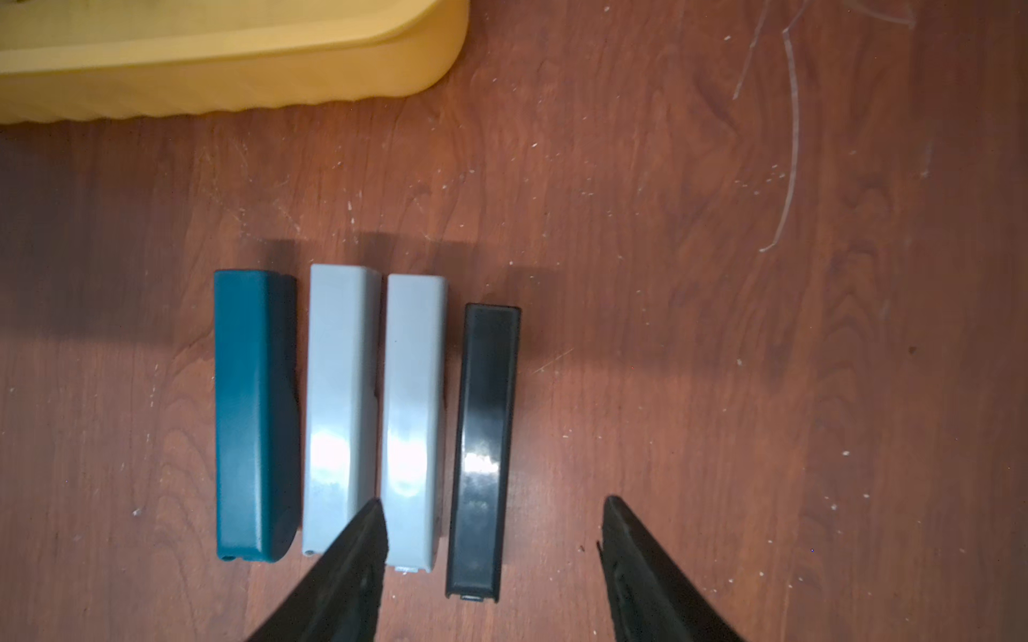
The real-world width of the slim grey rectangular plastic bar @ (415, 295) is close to 2.6cm.
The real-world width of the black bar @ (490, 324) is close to 2.4cm.
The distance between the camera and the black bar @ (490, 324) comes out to 16.4cm.
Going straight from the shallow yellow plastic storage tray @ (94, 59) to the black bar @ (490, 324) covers 17.9cm.
